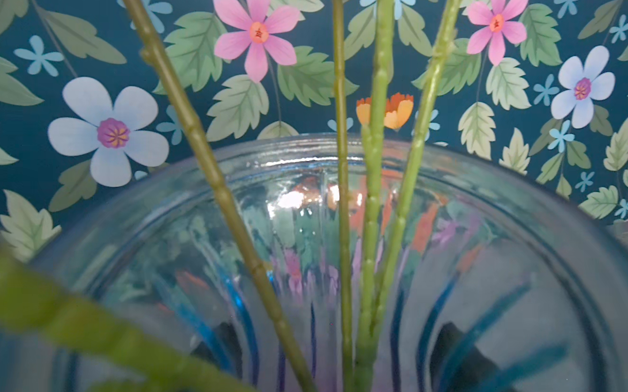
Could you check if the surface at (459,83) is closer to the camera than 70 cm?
Yes.

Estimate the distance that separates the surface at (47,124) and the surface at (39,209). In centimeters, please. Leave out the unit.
7.5

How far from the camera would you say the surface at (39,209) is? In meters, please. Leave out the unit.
0.300

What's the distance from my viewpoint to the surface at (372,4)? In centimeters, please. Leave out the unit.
27.0

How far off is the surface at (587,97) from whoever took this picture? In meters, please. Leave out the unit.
0.347

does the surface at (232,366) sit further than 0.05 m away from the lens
Yes.

